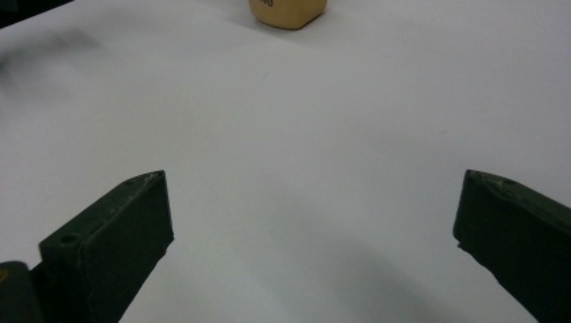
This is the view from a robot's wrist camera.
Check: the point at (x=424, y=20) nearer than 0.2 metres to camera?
No
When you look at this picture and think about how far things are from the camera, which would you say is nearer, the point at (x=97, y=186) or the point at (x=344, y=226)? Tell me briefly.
The point at (x=344, y=226), it seems.
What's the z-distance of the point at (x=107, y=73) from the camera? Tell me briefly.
0.302 metres from the camera.
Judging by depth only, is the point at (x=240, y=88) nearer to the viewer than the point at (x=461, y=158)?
No
